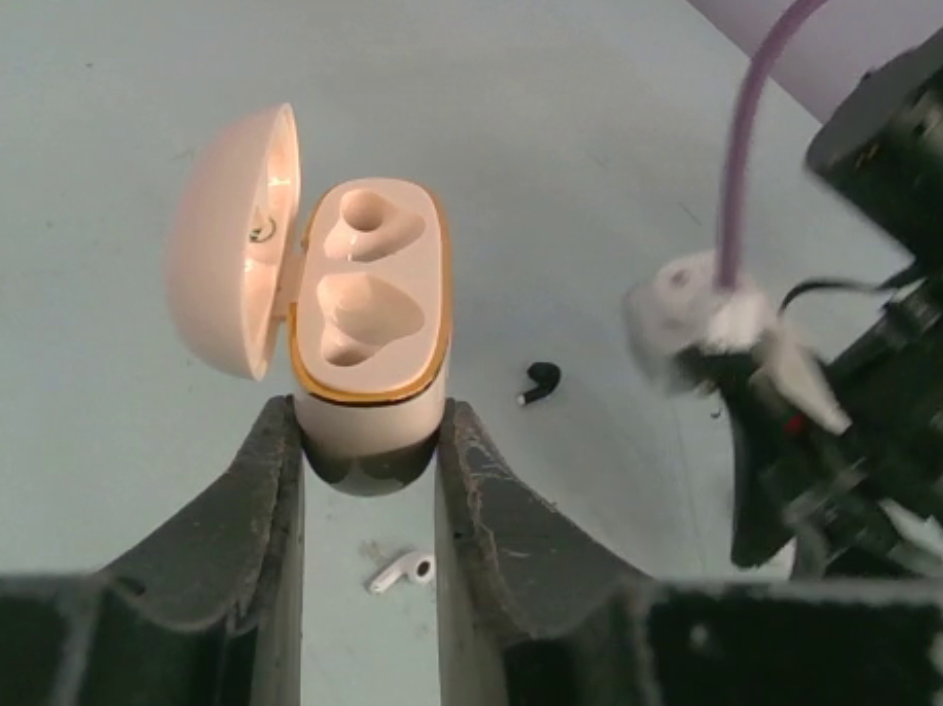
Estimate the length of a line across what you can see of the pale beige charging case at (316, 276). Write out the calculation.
Actual span: about 4.7 cm
Endpoints: (195, 162), (443, 397)
Apparent span = sqrt((443 - 195)^2 + (397 - 162)^2) = 342 px
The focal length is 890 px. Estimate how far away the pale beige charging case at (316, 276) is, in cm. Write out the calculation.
Distance from the camera = focal length * actual span / apparent span = 890 * 4.7 / 342 = 12.2 cm
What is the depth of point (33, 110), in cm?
50.6
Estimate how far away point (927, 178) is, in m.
0.279
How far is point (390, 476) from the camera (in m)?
0.128
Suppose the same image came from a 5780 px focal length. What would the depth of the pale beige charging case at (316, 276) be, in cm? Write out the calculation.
Distance from the camera = focal length * actual span / apparent span = 5780 * 4.7 / 342 = 79.4 cm
